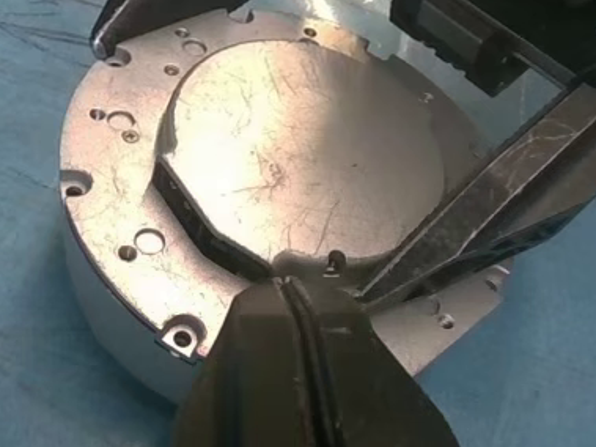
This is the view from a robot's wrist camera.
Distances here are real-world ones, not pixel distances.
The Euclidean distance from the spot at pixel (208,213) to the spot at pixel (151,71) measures 4 centimeters.
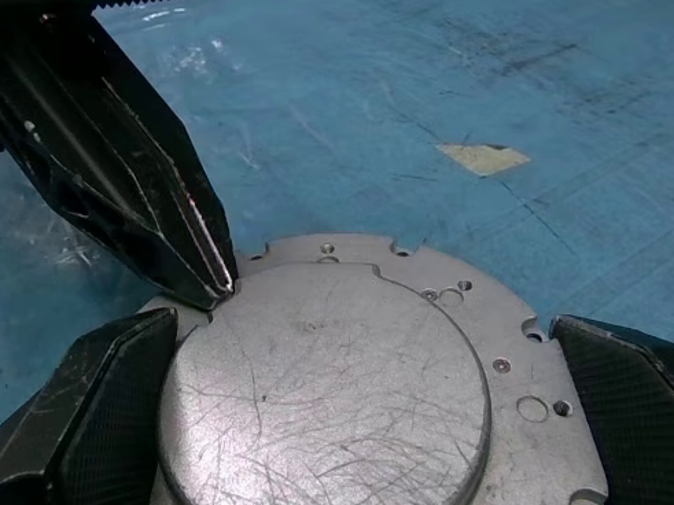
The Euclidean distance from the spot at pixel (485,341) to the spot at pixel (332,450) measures 4 centimeters.
